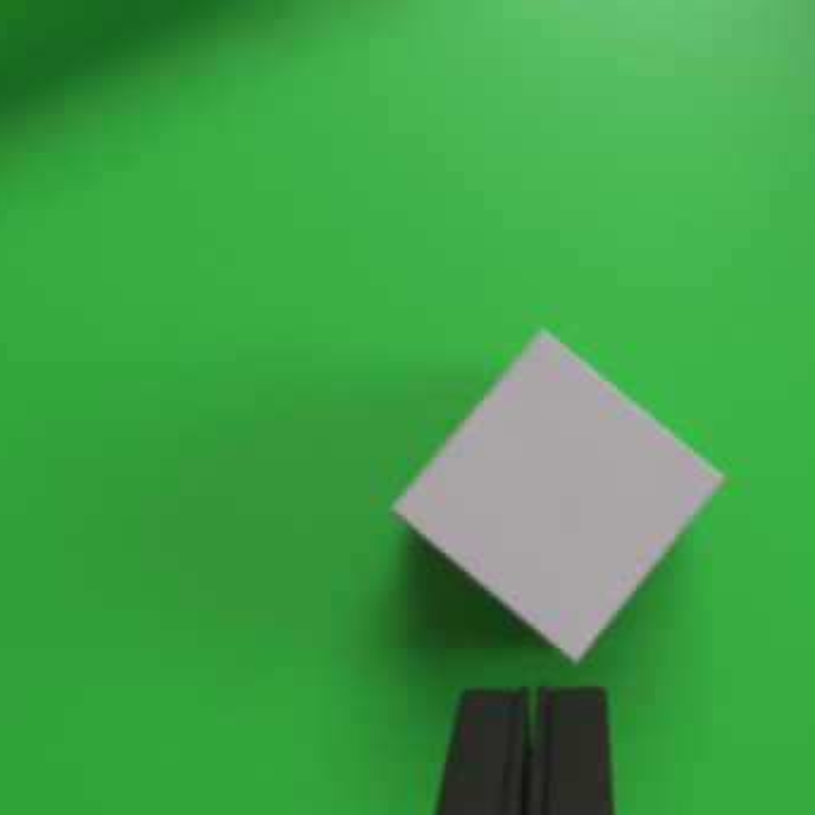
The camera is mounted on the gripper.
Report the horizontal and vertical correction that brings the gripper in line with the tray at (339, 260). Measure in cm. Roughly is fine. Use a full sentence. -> You point straight at the tray after moving 4 cm to the left and 4 cm up.
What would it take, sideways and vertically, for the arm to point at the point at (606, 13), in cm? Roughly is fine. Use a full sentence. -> To point right at the point at (606, 13), I need to shift 1 cm to the right and 9 cm up.
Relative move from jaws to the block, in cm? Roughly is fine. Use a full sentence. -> My fingers reach the block once I move 0 cm to the right, 1 cm up and 8 cm forward.
